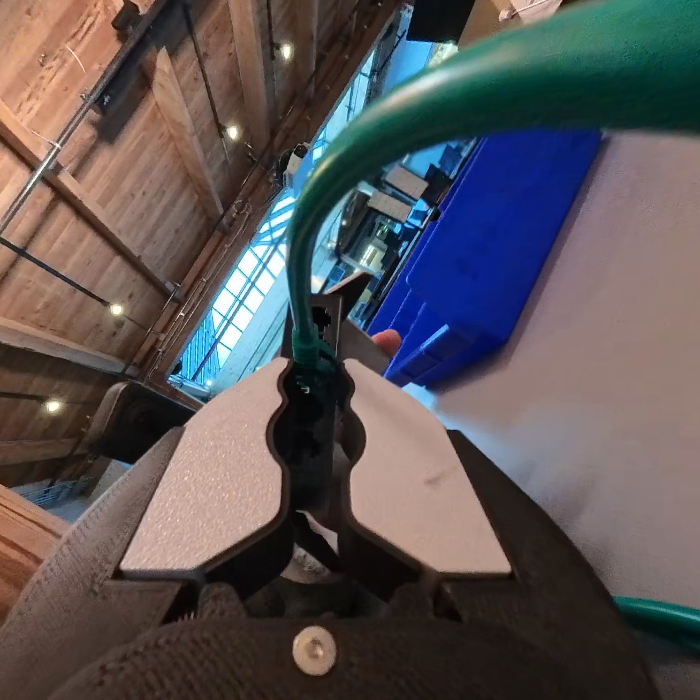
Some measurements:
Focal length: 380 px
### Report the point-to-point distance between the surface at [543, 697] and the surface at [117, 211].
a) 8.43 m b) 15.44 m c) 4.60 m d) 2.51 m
c

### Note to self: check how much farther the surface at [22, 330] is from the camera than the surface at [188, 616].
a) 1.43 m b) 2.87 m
b

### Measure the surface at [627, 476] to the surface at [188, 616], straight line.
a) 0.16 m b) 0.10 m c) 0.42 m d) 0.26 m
a

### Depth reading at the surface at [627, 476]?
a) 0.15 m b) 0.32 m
a

